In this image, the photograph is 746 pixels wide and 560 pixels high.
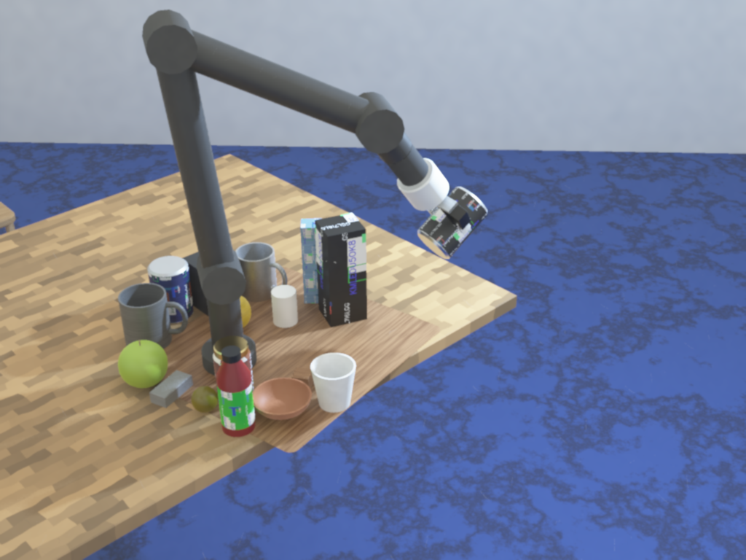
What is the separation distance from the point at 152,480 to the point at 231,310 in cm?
31.9

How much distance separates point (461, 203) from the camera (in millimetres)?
1717

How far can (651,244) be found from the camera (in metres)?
4.001

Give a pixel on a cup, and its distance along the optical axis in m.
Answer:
[334,380], 1.602 m

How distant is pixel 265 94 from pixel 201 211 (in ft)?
0.720

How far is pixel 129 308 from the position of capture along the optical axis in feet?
5.743

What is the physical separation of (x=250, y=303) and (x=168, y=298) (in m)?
0.167

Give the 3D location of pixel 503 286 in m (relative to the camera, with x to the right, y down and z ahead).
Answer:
(0.490, 0.023, 3.741)

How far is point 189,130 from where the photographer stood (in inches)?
59.32

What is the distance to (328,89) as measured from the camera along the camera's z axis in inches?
59.59

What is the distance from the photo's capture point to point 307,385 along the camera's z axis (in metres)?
1.665

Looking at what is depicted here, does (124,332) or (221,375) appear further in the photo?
(124,332)

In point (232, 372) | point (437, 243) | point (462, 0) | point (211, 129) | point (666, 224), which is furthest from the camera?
point (211, 129)

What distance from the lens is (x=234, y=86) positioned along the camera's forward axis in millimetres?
1488

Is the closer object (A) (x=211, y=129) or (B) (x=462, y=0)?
(B) (x=462, y=0)

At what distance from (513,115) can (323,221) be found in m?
3.080

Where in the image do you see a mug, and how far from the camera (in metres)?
(150, 316), 1.761 metres

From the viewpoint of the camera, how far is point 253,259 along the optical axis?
1.975 meters

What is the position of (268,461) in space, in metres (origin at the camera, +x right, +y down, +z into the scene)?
(-0.305, 0.531, 2.917)
